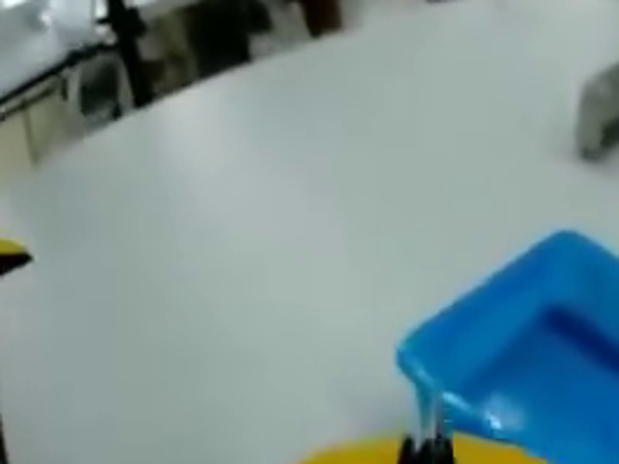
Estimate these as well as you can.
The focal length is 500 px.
The container near (617, 402) and the surface at (393, 278) differ in depth, and the closer of them is the container near (617, 402).
In this image, the depth of the surface at (183, 150) is roughly 0.544 meters.
The distance from the camera to the surface at (617, 173) is 0.354 meters.
